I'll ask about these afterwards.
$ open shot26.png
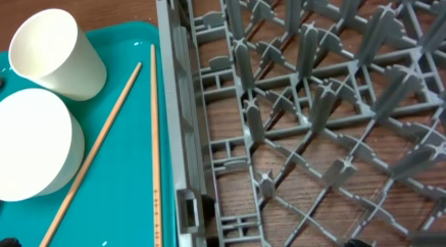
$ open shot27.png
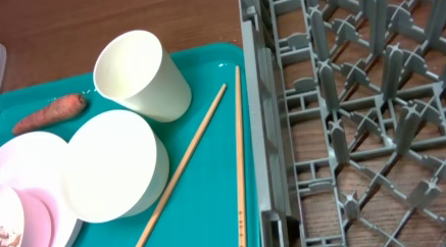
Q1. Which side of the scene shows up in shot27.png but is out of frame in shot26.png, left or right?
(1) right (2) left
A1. 2

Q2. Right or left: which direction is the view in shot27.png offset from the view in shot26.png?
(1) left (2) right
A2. 1

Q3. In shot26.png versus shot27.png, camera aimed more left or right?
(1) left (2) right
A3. 2

